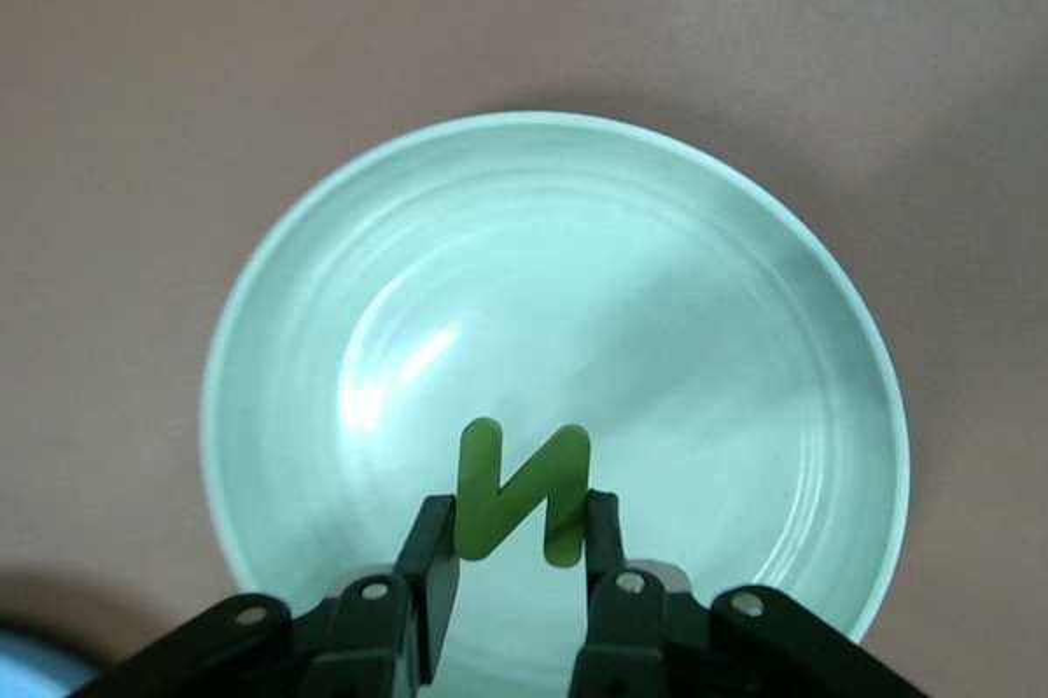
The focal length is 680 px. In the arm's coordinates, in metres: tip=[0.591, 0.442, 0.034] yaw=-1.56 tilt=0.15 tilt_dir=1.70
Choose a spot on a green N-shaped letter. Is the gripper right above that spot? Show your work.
Green N-shaped letter: pixel (522, 494)
Where the gripper would land: (519, 527)
Gap right in the picture ≈ 0.004 m
Gap up in the picture ≈ 0.015 m
Picture right, in the arm's axes = (cos(yaw), sin(yaw)) = (cos(-1.56), sin(-1.56)) = (0.011, -1.000)
Picture up, in the arm's axes = (-sin(yaw), cos(yaw)) = (1.000, 0.011)
Move = gap right × picture right + gap up × picture up = 0.004 × (0.011, -1.000) + 0.015 × (1.000, 0.011) = (0.015, -0.004) m
New position = tip + move = (0.591, 0.442) + (0.015, -0.004) = (0.606, 0.438) m
Distance to move = √(0.015² + (-0.004)²) = 0.016 m
Lined up (within 0.02 m)? 0.016 < 0.02, so yes
